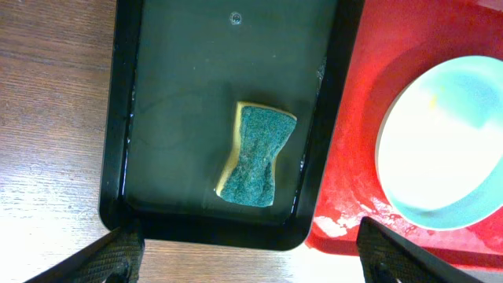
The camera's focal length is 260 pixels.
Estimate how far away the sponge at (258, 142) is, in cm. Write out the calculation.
Actual span ≈ 9.4 cm
Edge pixels: (243, 205), (268, 106)
Span in the image = √((268 - 243)² + (205 - 106)²) = 102 px
Depth = focal length × actual span / span in the image = 260 × 9.4 / 102 = 24.0 cm
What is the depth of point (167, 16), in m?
0.23
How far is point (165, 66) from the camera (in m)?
0.23
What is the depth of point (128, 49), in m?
0.21
